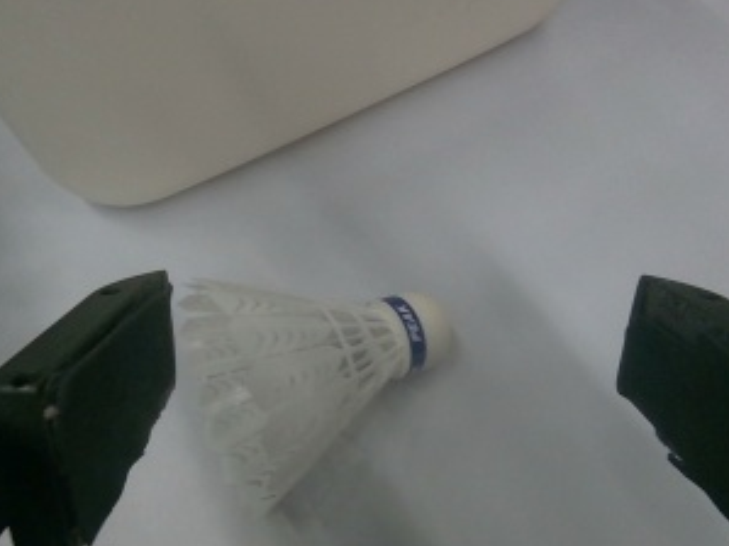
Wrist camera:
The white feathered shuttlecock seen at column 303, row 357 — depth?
0.129 metres.
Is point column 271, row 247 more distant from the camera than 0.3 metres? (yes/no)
No.
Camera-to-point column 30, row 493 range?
0.060 metres.
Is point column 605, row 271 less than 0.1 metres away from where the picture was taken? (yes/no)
No.
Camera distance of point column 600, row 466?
0.176 metres.
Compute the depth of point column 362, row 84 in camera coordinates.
0.199 metres.
